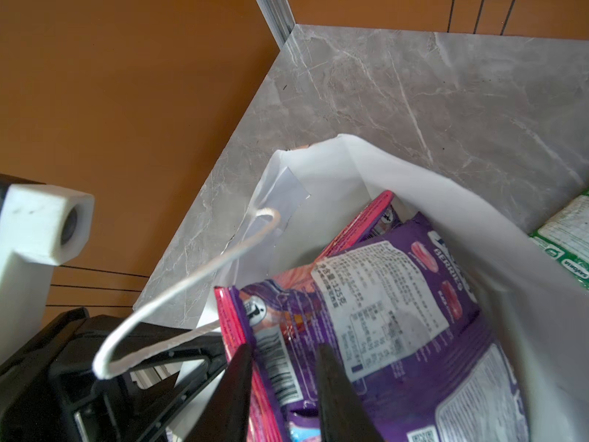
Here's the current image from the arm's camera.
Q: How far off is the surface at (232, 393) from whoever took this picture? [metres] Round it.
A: 0.07m
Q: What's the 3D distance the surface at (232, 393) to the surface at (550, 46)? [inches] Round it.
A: 21in
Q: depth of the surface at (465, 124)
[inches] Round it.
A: 15in
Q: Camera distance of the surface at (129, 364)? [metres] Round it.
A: 0.11m
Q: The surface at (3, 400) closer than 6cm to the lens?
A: No
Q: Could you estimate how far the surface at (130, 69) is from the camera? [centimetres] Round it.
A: 38cm
